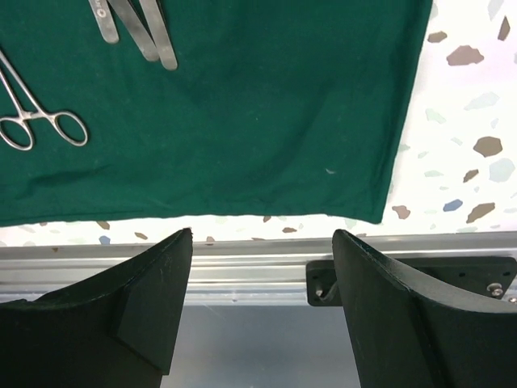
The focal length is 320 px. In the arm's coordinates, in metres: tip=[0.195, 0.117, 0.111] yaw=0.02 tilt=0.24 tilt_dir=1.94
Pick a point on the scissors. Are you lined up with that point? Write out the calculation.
Scissors: at (24, 116)
Where the gripper would land: (274, 136)
Error right in the picture ≈ -0.187 m
Error up in the picture ≈ 0.011 m
Picture right, in the arm's axes = (cos(yaw), sin(yaw)) = (cos(0.02), sin(0.02)) = (1.000, 0.020)
Picture up, in the arm's axes = (-sin(yaw), cos(yaw)) = (-0.020, 1.000)
Move = error right × picture right + error up × picture up = -0.187 × (1.000, 0.020) + 0.011 × (-0.020, 1.000) = (-0.187, 0.007) m
Target = tip + move = (0.195, 0.117) + (-0.187, 0.007) = (0.008, 0.124) m
Distance to move = √((-0.187)² + 0.007²) = 0.187 m
Lined up (within 0.02 m)? 0.187 ≥ 0.02, so no
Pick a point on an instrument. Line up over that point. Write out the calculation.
Instrument: at (157, 48)
Where the gripper would land: (274, 136)
Error right in the picture ≈ -0.075 m
Error up in the picture ≈ 0.060 m
Picture right, in the arm's axes = (cos(yaw), sin(yaw)) = (cos(0.02), sin(0.02)) = (1.000, 0.020)
Picture up, in the arm's axes = (-sin(yaw), cos(yaw)) = (-0.020, 1.000)
Move = error right × picture right + error up × picture up = -0.075 × (1.000, 0.020) + 0.060 × (-0.020, 1.000) = (-0.076, 0.058) m
Target = tip + move = (0.195, 0.117) + (-0.076, 0.058) = (0.119, 0.175) m
Distance to move = √((-0.076)² + 0.058²) = 0.096 m
Already lined up (within 0.02 m)? 0.096 ≥ 0.02, so no
